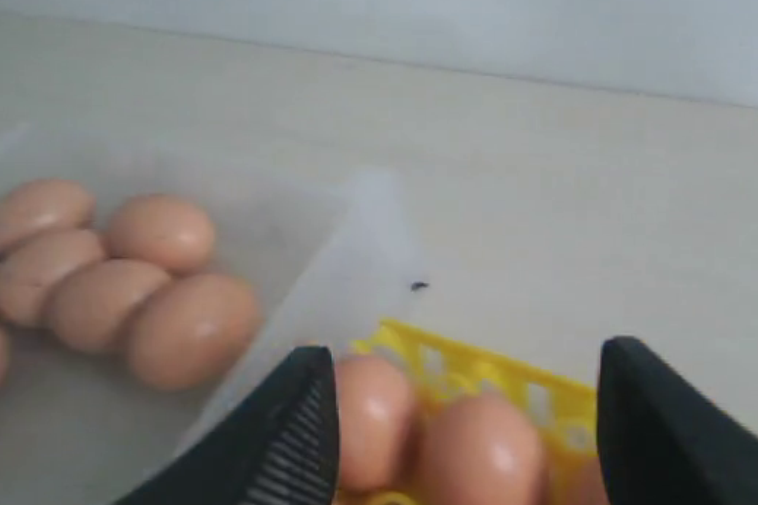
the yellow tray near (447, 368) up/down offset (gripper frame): Down: 0.093 meters
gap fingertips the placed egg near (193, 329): 0.212 meters
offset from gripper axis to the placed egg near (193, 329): Left: 0.109 meters, down: 0.083 meters
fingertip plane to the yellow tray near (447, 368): 0.147 meters
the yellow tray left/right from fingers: Left: 0.003 meters
